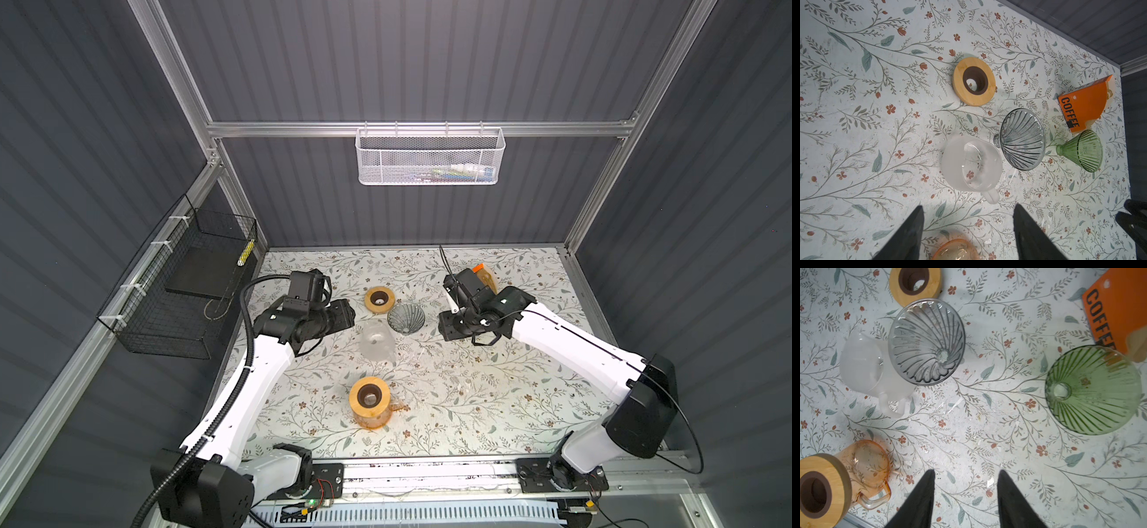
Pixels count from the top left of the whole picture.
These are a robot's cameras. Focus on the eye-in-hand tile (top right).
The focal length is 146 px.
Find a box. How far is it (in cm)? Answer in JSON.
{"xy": [1082, 105], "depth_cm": 40.0}
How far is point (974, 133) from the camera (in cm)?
32.9
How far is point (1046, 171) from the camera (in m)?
0.40
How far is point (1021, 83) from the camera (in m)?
0.40
